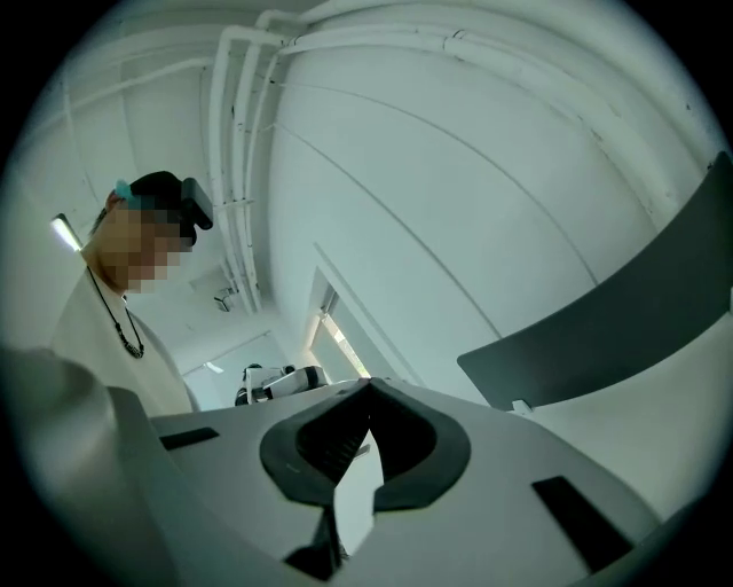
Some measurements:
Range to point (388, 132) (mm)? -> Roughly 437 millimeters from the viewpoint.
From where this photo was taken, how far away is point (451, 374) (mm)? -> About 613 millimeters from the camera.
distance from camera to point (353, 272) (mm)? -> It's about 839 millimeters away.
